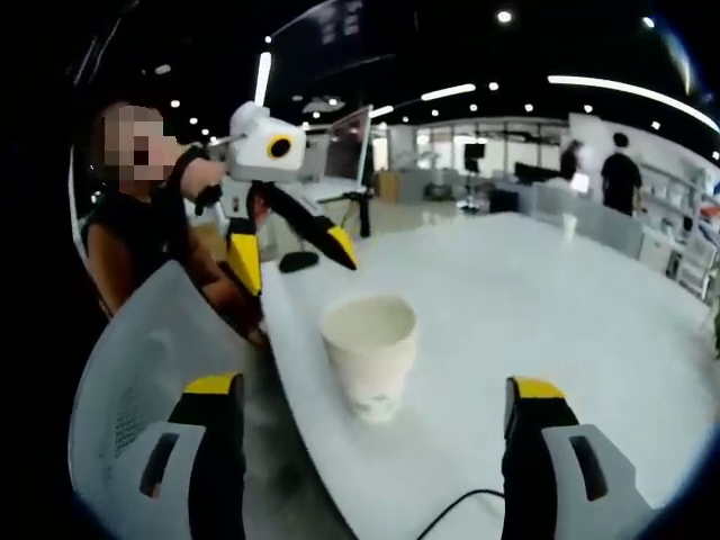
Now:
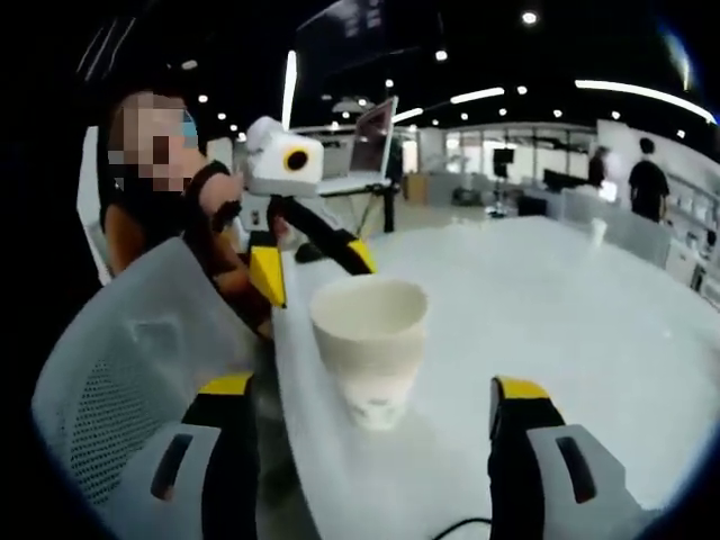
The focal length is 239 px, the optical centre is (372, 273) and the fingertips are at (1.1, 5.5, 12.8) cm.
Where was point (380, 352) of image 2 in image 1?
[380, 360]
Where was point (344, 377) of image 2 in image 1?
[349, 380]
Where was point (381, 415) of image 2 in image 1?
[382, 409]
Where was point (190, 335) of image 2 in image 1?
[183, 348]
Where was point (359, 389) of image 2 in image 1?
[363, 389]
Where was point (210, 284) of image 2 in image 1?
[200, 295]
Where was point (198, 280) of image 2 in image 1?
[193, 298]
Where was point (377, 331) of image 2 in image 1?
[375, 341]
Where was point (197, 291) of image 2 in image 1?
[190, 307]
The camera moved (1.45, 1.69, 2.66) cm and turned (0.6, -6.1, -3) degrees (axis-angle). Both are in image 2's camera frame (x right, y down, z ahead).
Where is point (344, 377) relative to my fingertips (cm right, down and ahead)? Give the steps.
Same point in image 1: (349, 380)
Lens distortion: small
Corrected for the turn = (349, 380) rotated by (-0.6, 6.1, 3) degrees = (369, 382)
Shift in x = 369 − 344 = 25 px
Pixels from centre = 369 − 372 = -3 px
Depth = (focal length × move right − pixels from centre × move ahead) ÷ shift = (239 × 1.45 − (-3) × 2.66) ÷ 25 = (346.55 − (-7.98)) ÷ 25 = 354.53 ÷ 25 = 14.2 cm
Right of the camera ≈ -1.8 cm
Down from the camera ≈ 6.6 cm
Offset = (right, down, depth) − fingertips = (-1.8, 6.6, 14.2) − (1.1, 5.5, 12.8) = (-2.9, 1.1, 1.4) cm
If I closed now, would that point be between the fingertips? maybe
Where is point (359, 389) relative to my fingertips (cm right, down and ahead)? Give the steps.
Same point in image 1: (363, 389)
Lens distortion: small
Corrected for the turn = (363, 389) rotated by (-0.6, 6.1, 3) degrees = (382, 392)
Shift in x = 382 − 359 = 23 px
Pixels from centre = 382 − 372 = 10 px
Depth = (focal length × move right − pixels from centre × move ahead) ÷ shift = (239 × 1.45 − 10 × 2.66) ÷ 23 = (346.55 − 26.6) ÷ 23 = 319.95 ÷ 23 = 13.9 cm
Right of the camera ≈ -0.8 cm
Down from the camera ≈ 7.4 cm
Offset = (right, down, depth) − fingertips = (-0.8, 7.4, 13.9) − (1.1, 5.5, 12.8) = (-1.9, 1.9, 1.1) cm
If I closed now, would that point be between the fingertips? no
